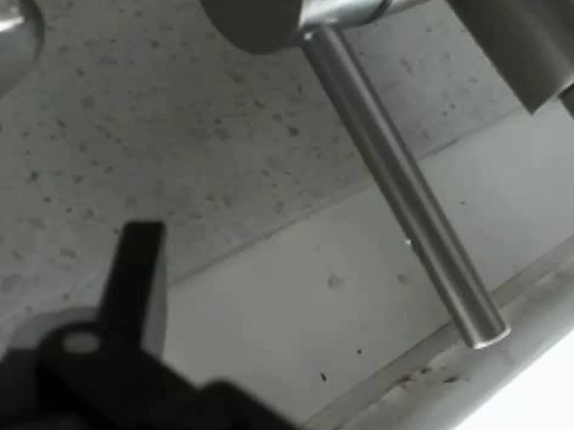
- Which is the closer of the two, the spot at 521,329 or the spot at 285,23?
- The spot at 285,23
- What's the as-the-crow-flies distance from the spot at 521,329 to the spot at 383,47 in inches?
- Approx. 4.3in
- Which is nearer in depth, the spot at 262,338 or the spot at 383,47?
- The spot at 262,338
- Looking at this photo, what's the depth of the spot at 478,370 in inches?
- Approx. 8.9in
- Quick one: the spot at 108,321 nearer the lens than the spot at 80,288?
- Yes
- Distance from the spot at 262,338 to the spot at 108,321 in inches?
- Approx. 4.8in
